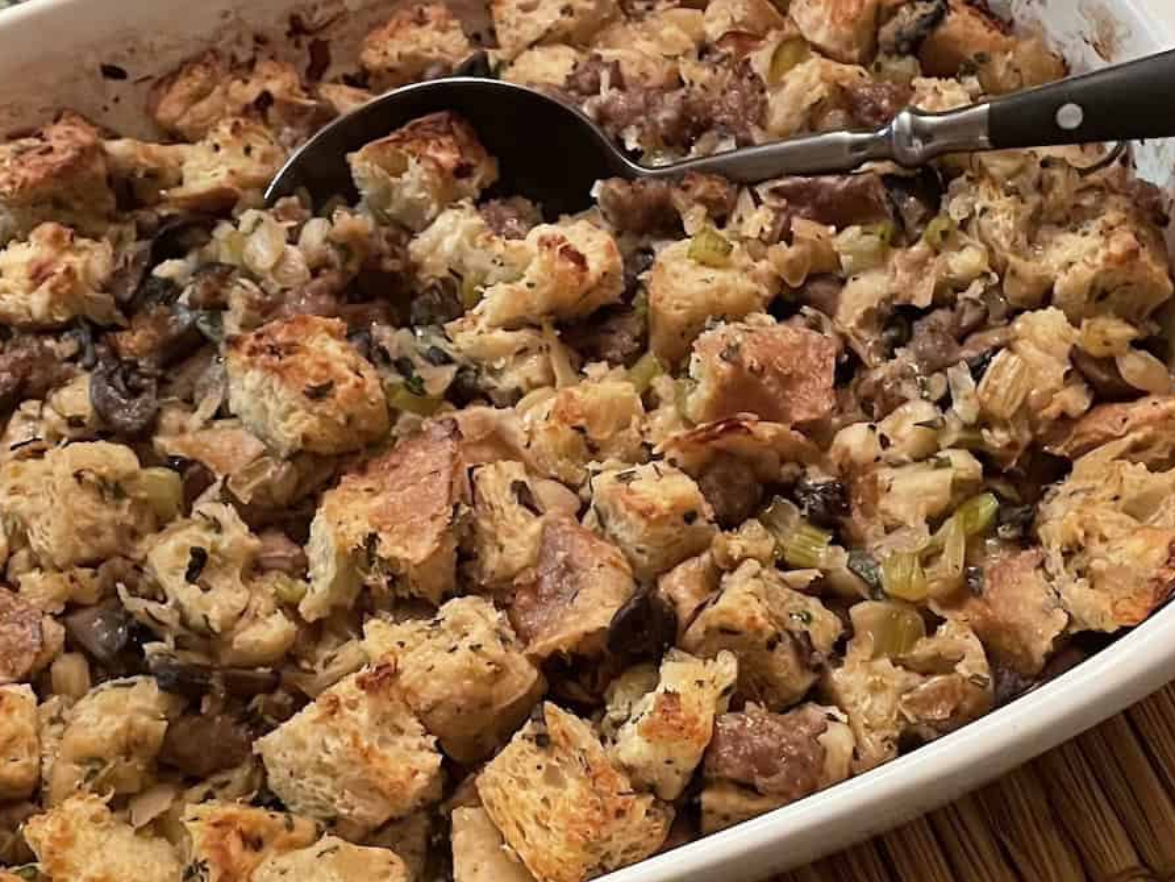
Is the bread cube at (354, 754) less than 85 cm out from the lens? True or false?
True.
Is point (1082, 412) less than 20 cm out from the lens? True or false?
False.
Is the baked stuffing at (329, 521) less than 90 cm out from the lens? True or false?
True.
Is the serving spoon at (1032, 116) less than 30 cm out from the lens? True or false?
False.
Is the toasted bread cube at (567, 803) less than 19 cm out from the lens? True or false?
False.
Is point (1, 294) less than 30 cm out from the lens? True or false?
False.
